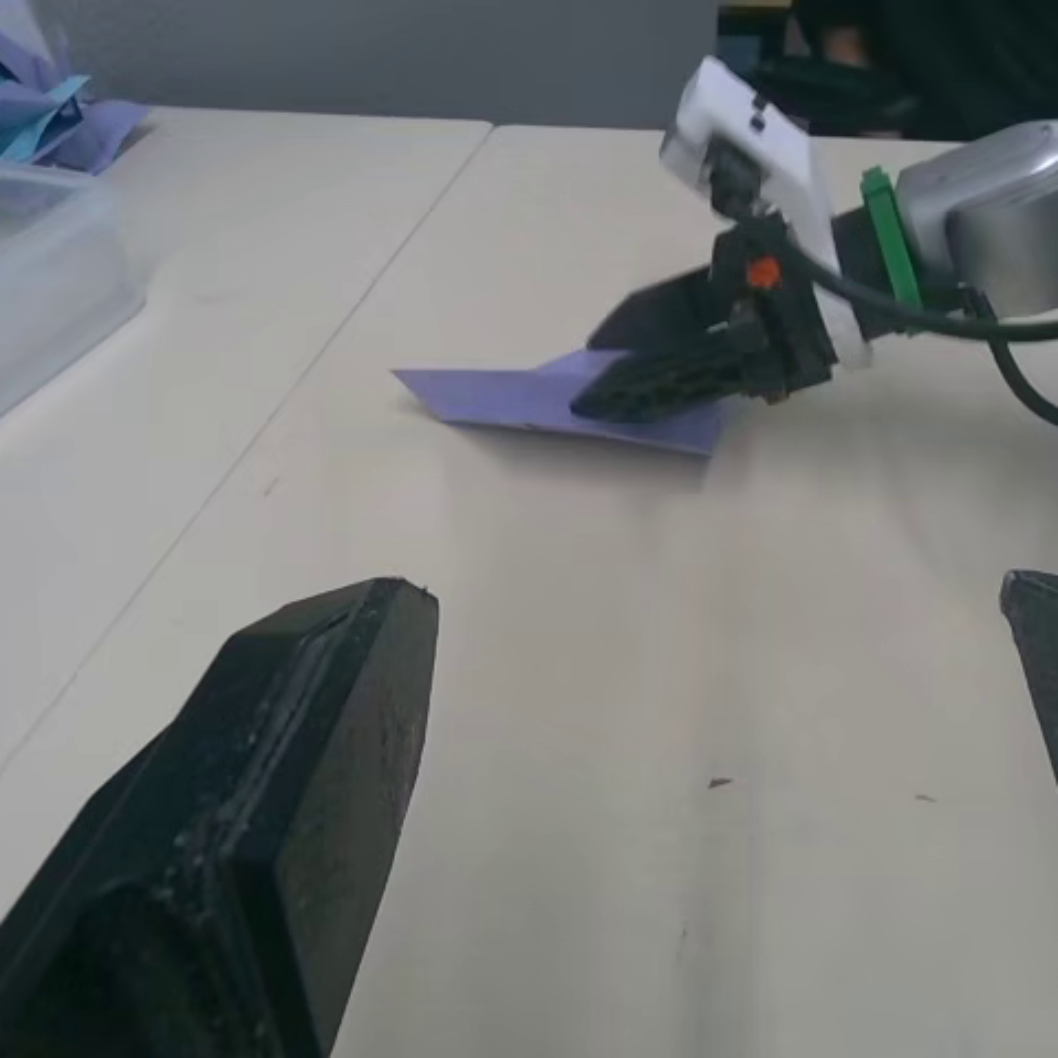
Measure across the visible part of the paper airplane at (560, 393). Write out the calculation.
Real size ~ 3.3 cm
Edges: (555, 433), (566, 355)
Size in the image = sqrt((566 - 555)**2 + (433 - 355)**2) = 79 px
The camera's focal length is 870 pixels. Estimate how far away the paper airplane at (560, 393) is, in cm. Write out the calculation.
Distance = focal length * real size / size in the image = 870 * 3.3 / 79 = 36.3 cm
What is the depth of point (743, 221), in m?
0.272
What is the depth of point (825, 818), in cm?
24.3
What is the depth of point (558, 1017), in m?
0.207
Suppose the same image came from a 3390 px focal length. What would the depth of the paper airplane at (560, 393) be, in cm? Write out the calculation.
Distance = focal length * real size / size in the image = 3390 * 3.3 / 79 = 141.6 cm
